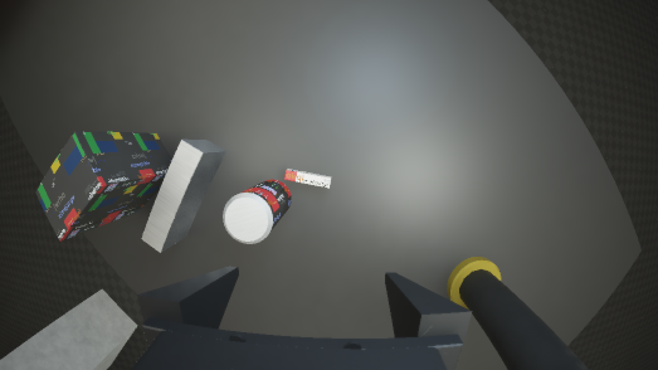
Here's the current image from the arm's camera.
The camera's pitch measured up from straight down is 7 deg.
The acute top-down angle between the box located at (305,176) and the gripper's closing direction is 9 deg.
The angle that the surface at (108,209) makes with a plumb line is 0 deg.
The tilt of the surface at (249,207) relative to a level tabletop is 0 deg.
